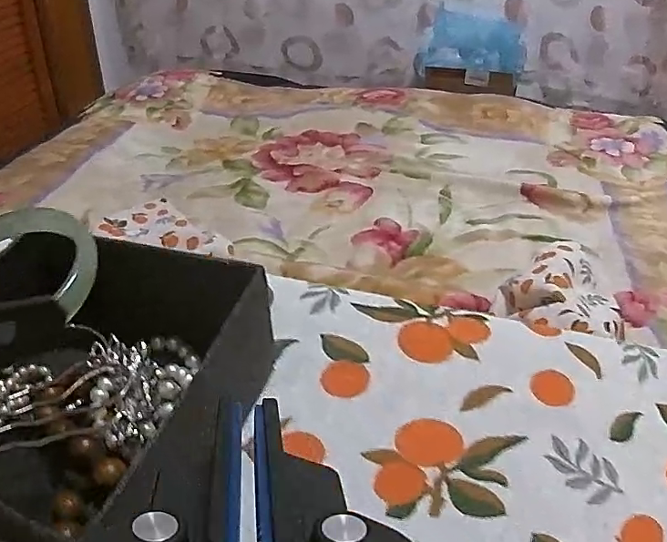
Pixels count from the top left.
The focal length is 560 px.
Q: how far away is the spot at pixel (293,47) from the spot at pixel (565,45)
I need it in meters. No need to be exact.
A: Roughly 0.99 m in a straight line.
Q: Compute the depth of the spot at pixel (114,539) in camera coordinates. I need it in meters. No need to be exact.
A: Maybe 0.07 m.
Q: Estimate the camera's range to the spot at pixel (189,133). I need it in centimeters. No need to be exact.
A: It's about 119 cm away.
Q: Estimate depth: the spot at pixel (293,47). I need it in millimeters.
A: Looks like 1984 mm.
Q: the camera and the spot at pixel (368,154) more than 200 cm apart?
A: No
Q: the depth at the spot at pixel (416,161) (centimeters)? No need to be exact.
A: It's roughly 106 cm from the lens.
